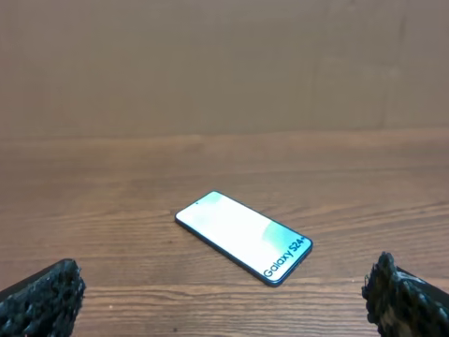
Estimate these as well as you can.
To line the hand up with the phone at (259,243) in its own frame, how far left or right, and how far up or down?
Right: 3.3cm and down: 14.8cm.
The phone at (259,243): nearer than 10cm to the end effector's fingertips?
No.
